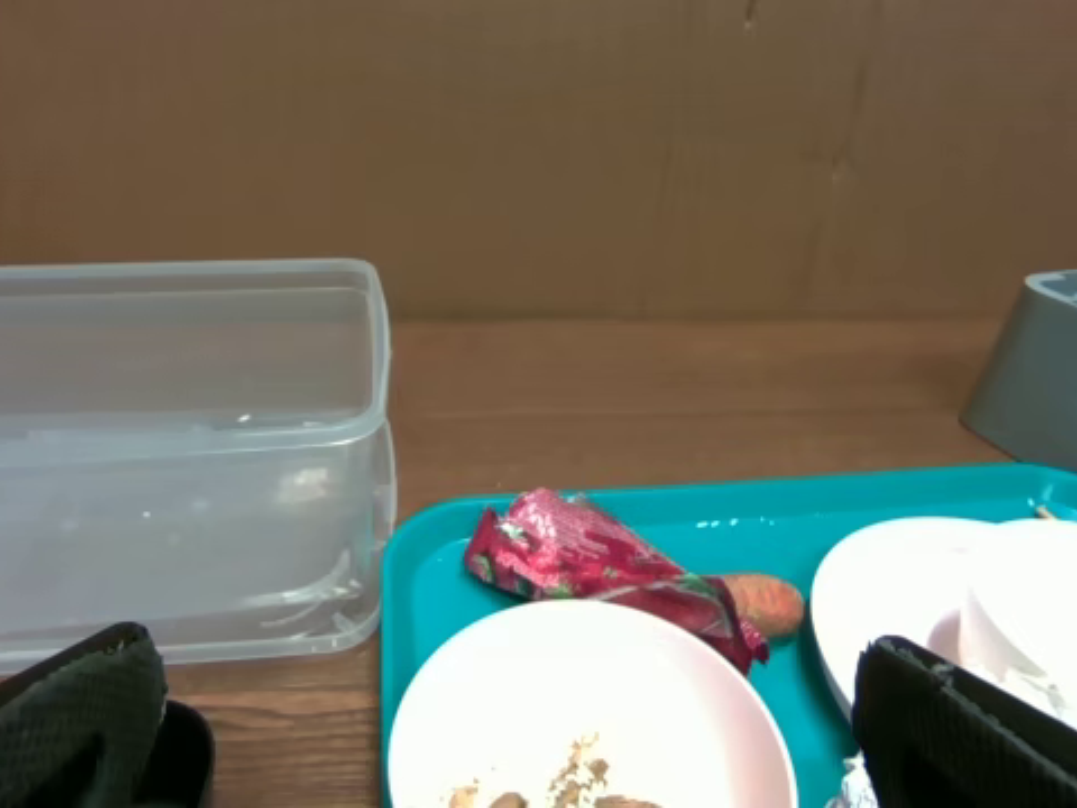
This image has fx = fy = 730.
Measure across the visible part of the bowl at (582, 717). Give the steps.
Real span: about 11.6 cm
Edge pixels: (400, 704), (766, 704)
Span in the image = 766 - 400 = 366 px
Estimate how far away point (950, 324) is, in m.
0.652
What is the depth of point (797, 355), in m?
0.581
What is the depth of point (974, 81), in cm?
56.3
